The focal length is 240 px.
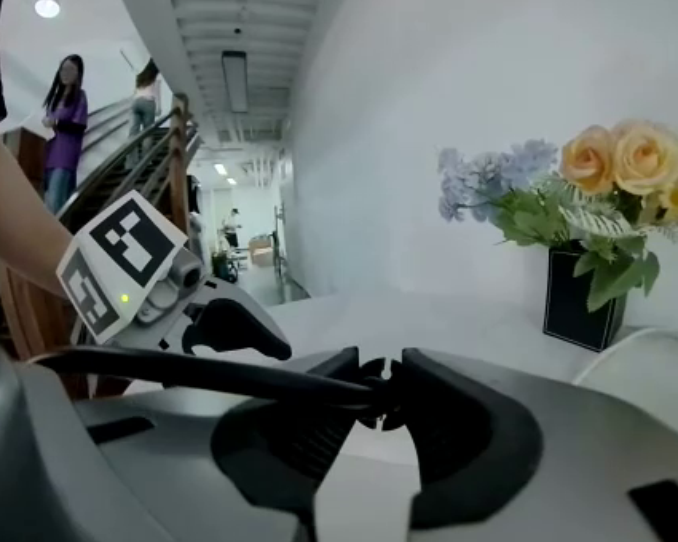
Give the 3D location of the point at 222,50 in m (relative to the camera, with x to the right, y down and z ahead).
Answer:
(-1.291, -2.143, 1.750)

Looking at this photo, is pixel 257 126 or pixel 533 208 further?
pixel 257 126

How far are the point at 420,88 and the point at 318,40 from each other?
1522mm

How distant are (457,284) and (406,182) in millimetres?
348

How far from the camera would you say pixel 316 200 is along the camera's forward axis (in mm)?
1848

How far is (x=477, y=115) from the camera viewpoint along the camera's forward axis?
37.6cm

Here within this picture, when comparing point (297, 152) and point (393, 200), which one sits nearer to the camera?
point (393, 200)

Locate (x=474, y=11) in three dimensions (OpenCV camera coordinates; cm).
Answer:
(27.3, -54.8, 28.0)

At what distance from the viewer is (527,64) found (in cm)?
23.9

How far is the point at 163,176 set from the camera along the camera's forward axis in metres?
2.18

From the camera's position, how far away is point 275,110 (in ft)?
9.88

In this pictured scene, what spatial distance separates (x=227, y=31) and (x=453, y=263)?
106.22 inches

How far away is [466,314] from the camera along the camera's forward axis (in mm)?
379

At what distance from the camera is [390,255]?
0.86m

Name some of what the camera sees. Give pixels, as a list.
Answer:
- black plug (372, 392)
- stairway (106, 126)

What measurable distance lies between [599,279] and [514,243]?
256 millimetres

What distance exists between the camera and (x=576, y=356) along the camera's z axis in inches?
7.79

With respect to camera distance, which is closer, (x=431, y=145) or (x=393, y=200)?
(x=431, y=145)
